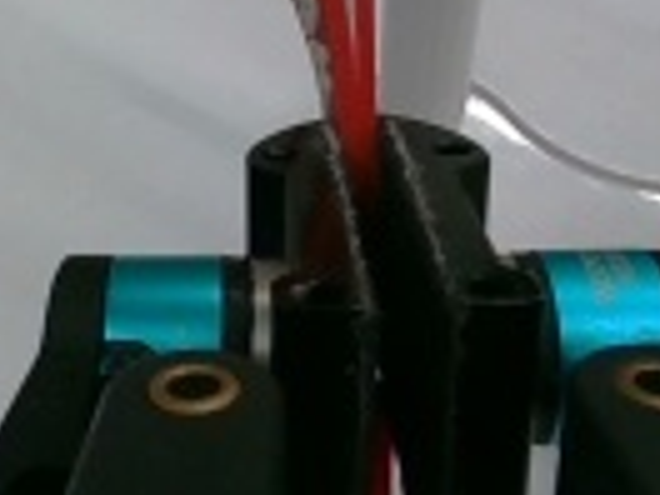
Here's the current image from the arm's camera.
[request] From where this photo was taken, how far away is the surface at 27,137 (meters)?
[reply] 0.288 m
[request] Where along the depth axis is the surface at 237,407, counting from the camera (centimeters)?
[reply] 6.9 cm
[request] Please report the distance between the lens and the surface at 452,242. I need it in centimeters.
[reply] 8.7 cm
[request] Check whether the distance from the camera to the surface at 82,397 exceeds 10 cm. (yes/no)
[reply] no
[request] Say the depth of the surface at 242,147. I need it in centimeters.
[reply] 28.6 cm
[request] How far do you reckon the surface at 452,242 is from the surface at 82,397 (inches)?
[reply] 1.2 in
